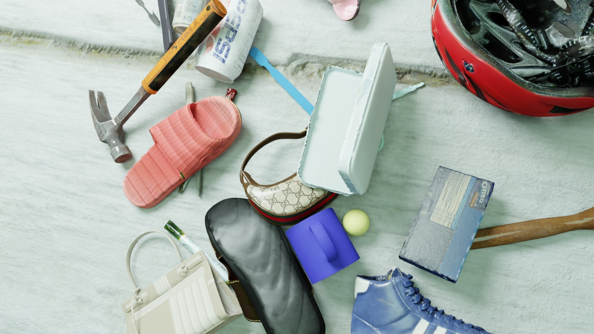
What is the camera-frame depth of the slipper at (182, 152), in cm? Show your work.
Edge pixels: (123, 191), (234, 104)
True size parallel to the image plane ≈ 22.7 cm
Size in pixels = √((234 - 123)² + (191 - 104)²) = 141 px
Focal length ≈ 430 px
Distance = focal length × true size / size in pixels = 430 × 22.7 / 141 = 69.2 cm
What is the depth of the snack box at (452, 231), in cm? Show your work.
Edge pixels: (467, 174), (426, 270)
True size parallel to the image plane ≈ 14.7 cm
Size in pixels = √((467 - 426)² + (270 - 174)²) = 104 px
Distance = focal length × true size / size in pixels = 430 × 14.7 / 104 = 60.8 cm
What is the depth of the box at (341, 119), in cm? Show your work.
Edge pixels: (377, 43), (337, 193)
True size parallel to the image plane ≈ 22.2 cm
Size in pixels = √((377 - 337)² + (193 - 43)²) = 155 px
Distance = focal length × true size / size in pixels = 430 × 22.2 / 155 = 61.6 cm
